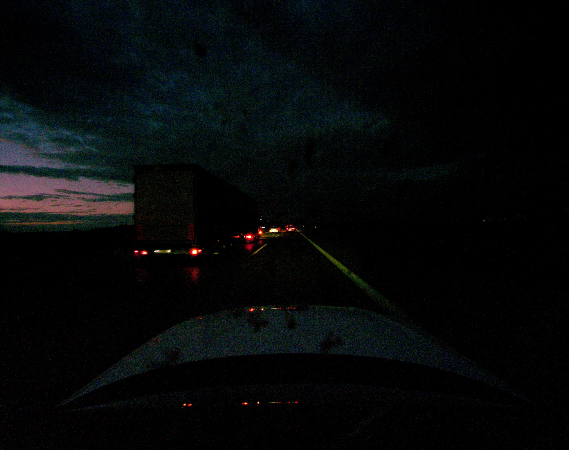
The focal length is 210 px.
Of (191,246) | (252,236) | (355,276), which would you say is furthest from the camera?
(252,236)

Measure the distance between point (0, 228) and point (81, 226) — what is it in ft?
19.0

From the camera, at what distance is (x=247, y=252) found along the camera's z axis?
12.5 meters

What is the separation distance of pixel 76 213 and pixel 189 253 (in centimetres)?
345

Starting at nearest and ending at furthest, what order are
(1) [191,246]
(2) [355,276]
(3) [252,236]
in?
(2) [355,276] → (1) [191,246] → (3) [252,236]

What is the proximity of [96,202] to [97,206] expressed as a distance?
178mm

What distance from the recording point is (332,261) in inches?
348

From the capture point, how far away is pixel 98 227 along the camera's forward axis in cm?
667

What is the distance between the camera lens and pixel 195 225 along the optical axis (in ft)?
26.5

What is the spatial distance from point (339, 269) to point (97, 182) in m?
8.10

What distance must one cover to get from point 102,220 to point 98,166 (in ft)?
5.48

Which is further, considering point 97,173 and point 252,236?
point 252,236

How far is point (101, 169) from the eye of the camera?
22.3 feet

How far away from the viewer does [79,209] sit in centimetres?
651

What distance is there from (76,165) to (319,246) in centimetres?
1250

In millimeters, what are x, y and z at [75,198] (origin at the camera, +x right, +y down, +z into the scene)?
(-6412, -741, 6422)

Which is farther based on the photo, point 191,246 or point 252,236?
point 252,236

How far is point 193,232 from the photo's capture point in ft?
25.9

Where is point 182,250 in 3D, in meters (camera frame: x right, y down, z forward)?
(-3.64, 0.90, 7.30)

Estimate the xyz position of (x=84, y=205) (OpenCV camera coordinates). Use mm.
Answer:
(-6264, -547, 6538)

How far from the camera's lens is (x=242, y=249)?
14069 mm

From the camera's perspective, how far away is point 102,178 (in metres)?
6.83
